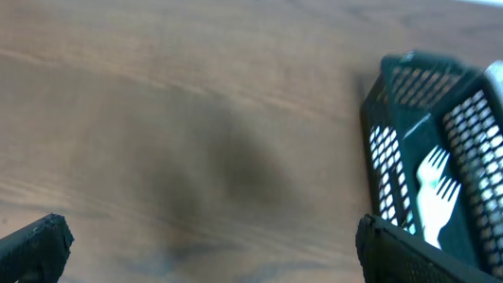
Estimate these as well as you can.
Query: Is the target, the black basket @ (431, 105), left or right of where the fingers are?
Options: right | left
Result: right
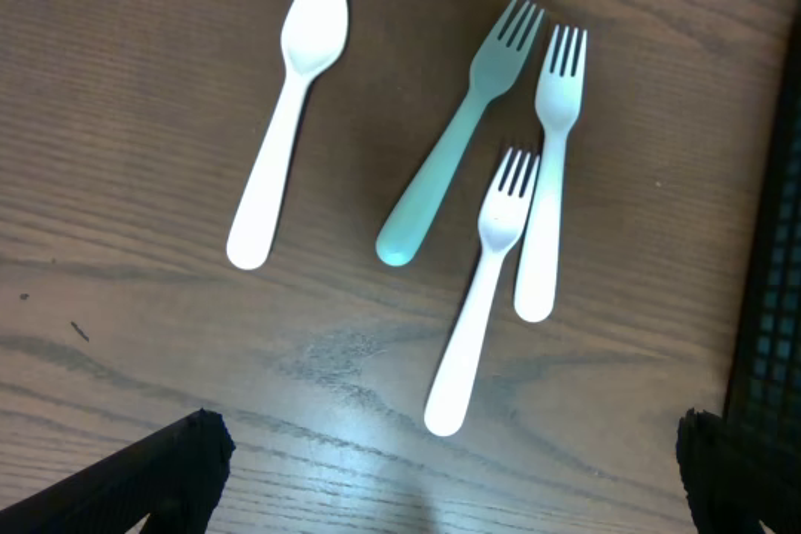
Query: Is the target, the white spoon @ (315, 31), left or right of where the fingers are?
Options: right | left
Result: left
